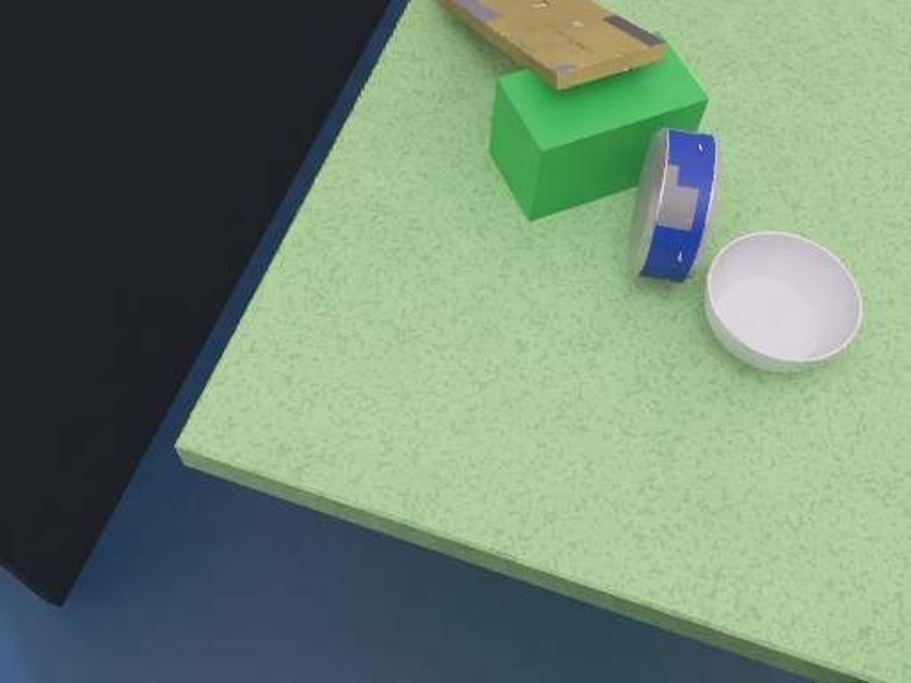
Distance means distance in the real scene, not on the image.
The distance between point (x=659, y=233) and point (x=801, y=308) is 11.0 centimeters.
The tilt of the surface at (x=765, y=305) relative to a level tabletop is 0 deg.
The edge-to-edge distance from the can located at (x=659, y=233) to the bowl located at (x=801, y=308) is 0.7 centimeters.
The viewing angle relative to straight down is 30 deg.
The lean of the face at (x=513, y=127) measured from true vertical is 0 deg.
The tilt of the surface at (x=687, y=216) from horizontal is 45 deg.
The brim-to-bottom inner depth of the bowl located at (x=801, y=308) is 2.9 centimeters.
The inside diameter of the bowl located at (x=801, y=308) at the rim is 8.2 centimeters.
